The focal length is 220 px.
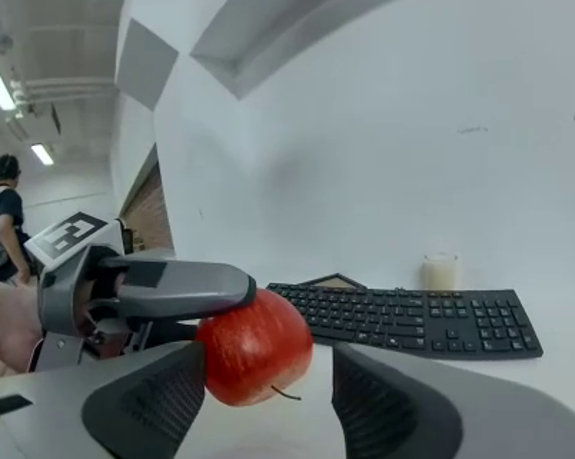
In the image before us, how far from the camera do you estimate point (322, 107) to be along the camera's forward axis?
47.2 centimetres

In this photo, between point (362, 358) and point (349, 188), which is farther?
point (349, 188)

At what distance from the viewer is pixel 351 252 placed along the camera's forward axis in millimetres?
495

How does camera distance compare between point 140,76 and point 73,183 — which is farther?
point 73,183

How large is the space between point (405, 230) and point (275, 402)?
364 millimetres

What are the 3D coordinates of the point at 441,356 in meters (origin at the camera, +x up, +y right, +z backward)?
(-0.145, 0.184, -0.207)

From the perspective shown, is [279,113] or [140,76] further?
[140,76]

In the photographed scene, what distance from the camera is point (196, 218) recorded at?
627 mm

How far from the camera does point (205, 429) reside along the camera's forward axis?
0.164 meters

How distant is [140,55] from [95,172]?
5.489m

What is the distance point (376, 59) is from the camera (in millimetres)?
359

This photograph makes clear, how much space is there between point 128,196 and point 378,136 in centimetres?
323.3

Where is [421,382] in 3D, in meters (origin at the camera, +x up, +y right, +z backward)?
(-0.043, 0.040, -0.050)

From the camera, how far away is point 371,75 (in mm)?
377

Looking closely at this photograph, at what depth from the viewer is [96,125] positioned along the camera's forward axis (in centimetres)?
311.8

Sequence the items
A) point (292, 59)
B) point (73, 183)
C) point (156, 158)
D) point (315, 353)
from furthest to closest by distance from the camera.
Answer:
point (73, 183)
point (156, 158)
point (292, 59)
point (315, 353)

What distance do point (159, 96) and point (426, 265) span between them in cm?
105.9

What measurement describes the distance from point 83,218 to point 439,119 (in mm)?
503

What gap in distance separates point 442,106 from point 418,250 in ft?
0.855

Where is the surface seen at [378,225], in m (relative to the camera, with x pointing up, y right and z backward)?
(0.010, 0.188, -0.438)

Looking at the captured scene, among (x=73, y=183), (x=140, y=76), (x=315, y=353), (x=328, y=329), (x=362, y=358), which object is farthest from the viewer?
(x=73, y=183)

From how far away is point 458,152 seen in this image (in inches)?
12.16

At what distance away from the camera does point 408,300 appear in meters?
0.303
